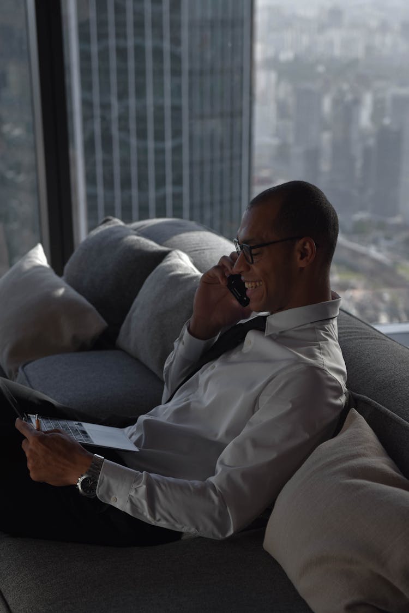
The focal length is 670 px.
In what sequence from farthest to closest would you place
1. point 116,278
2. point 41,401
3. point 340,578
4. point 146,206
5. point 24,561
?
1. point 146,206
2. point 116,278
3. point 41,401
4. point 24,561
5. point 340,578

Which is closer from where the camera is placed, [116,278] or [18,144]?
[116,278]

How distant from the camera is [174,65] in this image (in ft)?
13.6

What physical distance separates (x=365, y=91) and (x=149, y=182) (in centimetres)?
146

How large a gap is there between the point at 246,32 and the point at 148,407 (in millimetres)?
2703

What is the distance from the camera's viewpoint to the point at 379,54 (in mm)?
3754

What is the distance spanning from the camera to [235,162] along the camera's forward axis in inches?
170

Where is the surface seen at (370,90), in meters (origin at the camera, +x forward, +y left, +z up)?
(3.83, -0.95, 1.23)

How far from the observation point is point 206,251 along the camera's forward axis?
257 cm

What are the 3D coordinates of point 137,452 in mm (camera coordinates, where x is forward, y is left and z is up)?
(1533, 153, -335)

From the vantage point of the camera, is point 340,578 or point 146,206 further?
point 146,206

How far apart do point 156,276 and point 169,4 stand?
2417 millimetres

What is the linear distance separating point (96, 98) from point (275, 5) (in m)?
1.17

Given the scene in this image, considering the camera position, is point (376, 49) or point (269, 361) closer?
point (269, 361)

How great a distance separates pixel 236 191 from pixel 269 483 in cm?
346

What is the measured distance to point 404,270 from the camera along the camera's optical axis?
4.10 metres

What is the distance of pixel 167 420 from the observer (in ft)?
5.22

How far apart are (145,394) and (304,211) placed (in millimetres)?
992

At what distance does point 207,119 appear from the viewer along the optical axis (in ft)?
14.3

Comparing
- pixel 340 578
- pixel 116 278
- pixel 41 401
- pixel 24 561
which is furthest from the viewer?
pixel 116 278

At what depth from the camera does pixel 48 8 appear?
3580 millimetres

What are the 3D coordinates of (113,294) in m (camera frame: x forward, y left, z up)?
(2.63, 0.36, 0.05)

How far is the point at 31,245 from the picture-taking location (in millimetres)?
4062
